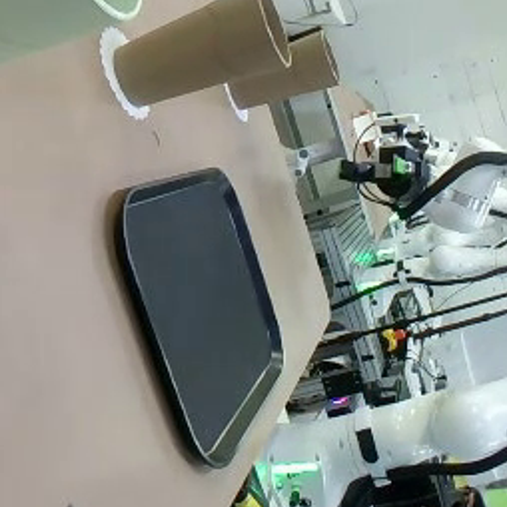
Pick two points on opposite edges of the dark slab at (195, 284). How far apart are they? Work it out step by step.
True size ≈ 27.8 cm
Opposite edges: (161, 182), (245, 432)
Size in the image = √((245 − 161)² + (432 − 182)²) = 264 px
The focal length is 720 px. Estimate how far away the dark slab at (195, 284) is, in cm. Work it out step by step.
Distance from the camera = focal length × true size ÷ size in the image = 720 × 27.8 ÷ 264 = 75.8 cm
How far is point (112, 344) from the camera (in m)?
0.55
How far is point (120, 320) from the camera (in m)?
0.57
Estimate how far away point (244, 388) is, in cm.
82.1
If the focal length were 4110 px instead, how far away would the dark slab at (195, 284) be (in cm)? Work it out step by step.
Distance from the camera = focal length × true size ÷ size in the image = 4110 × 27.8 ÷ 264 = 432.8 cm
